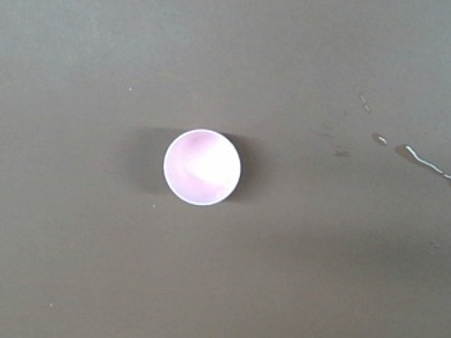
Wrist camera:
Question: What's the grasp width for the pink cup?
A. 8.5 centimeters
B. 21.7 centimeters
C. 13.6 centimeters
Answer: A

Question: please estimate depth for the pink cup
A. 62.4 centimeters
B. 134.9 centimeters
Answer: A

